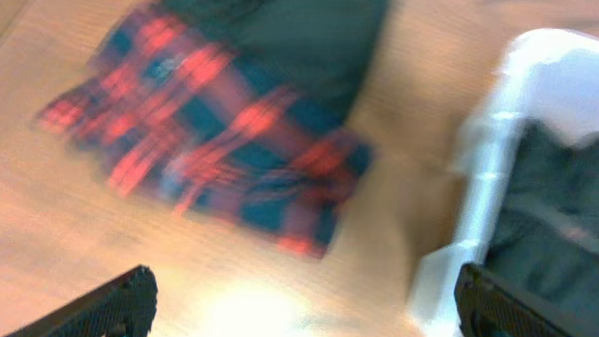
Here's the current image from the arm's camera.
[request] Work out how far the surface at [434, 219] is from the camera's viewpoint.
[reply] 342 millimetres or so.
[request] Work out how far the surface at [210, 196] is from the camera's viewpoint.
[reply] 321 millimetres or so.
[request] Work out how far the surface at [125, 93] is from the camera's viewpoint.
[reply] 342 millimetres or so.
[request] Work out how far the surface at [492, 137] is from the camera's viewpoint.
[reply] 231 millimetres or so.
